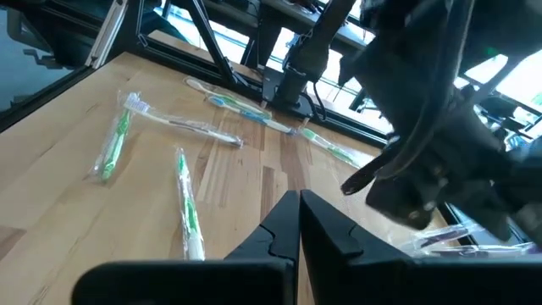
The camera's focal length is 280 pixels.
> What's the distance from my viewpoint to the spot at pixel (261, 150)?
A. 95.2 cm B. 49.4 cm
B.
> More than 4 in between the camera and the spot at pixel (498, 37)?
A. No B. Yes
B.
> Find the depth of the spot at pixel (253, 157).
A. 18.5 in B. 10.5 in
A.
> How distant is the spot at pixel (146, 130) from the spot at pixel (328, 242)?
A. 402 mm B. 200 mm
A.
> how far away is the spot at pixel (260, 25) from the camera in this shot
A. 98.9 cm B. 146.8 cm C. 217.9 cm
A.
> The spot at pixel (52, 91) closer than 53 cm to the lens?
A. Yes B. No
A.
